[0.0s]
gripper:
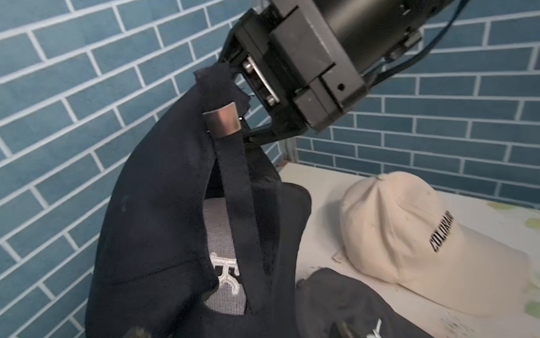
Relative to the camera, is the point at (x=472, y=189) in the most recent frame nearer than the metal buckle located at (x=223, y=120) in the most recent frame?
no
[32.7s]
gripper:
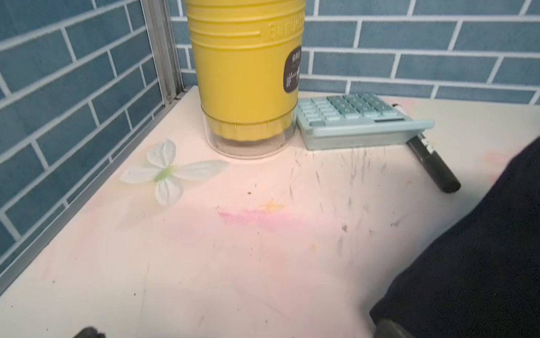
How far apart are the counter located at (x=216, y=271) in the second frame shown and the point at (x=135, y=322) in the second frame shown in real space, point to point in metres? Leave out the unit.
0.06
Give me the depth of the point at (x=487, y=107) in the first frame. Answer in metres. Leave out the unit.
0.57
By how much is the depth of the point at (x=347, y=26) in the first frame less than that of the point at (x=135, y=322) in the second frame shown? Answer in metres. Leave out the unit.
0.04
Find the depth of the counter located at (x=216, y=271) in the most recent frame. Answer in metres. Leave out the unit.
0.21
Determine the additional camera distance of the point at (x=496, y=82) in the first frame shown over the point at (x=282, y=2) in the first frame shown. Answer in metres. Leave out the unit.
0.41
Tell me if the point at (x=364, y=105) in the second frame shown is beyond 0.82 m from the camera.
no
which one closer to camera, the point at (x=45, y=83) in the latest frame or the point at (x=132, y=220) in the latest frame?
point at (x=132, y=220) in the latest frame
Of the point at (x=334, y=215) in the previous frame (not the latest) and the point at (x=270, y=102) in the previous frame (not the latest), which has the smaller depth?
point at (x=270, y=102) in the previous frame (not the latest)
